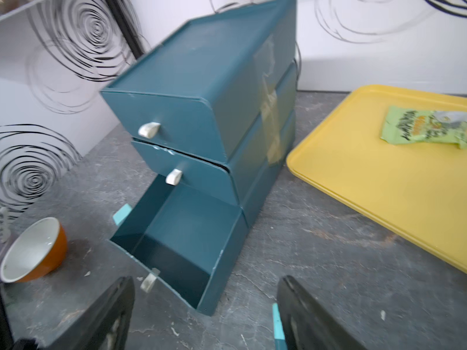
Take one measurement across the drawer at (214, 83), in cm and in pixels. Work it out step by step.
Real span ≈ 22.9 cm
Edge pixels: (146, 140), (295, 19)
Apparent span = √((295 - 146)² + (140 - 19)²) = 192 px
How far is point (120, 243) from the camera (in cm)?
33.2
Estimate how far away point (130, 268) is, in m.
0.344
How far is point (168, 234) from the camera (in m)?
0.358
